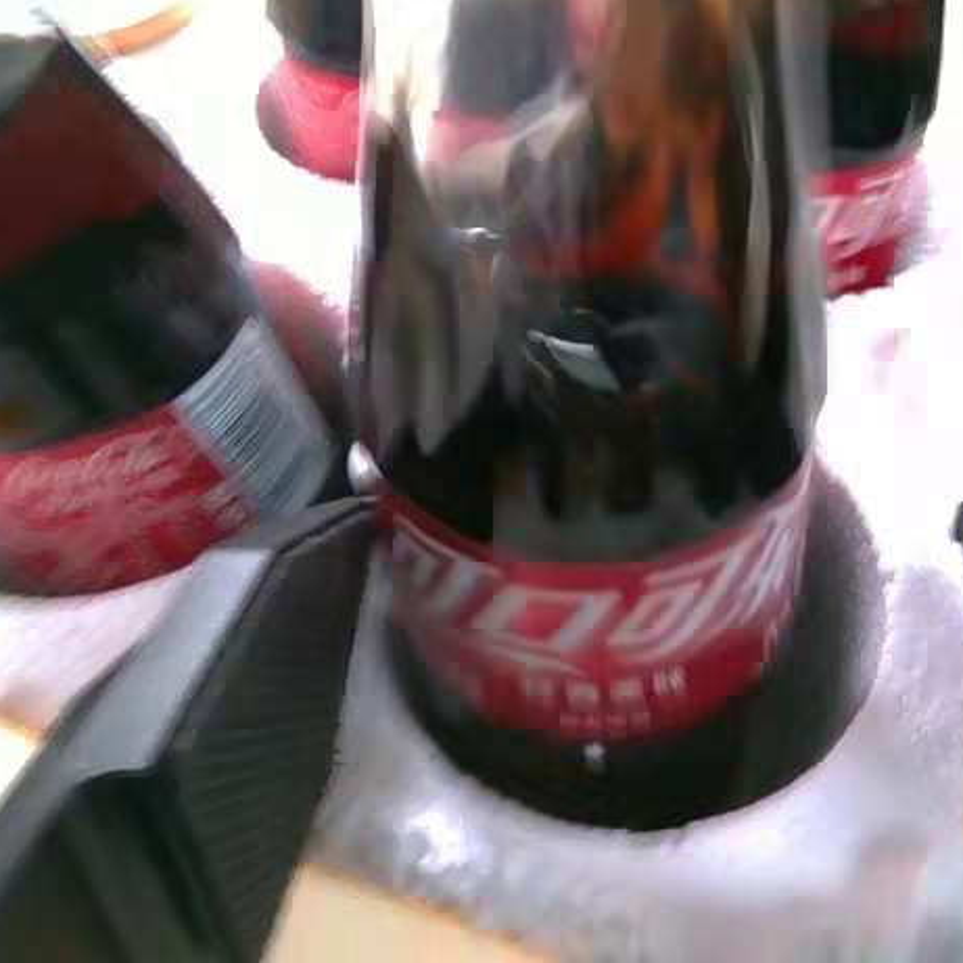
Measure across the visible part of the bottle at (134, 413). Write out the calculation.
True size ≈ 5.3 cm
Endpoints: (134, 113), (134, 581)
Apparent size = 581 - 113 = 468 px
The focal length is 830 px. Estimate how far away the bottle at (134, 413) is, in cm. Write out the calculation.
Distance = focal length * true size / apparent size = 830 * 5.3 / 468 = 9.4 cm
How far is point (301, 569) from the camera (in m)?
0.076
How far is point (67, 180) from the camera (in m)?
0.079
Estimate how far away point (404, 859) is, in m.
0.081
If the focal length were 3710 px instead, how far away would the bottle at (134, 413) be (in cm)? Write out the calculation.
Distance = focal length * true size / apparent size = 3710 * 5.3 / 468 = 42.0 cm
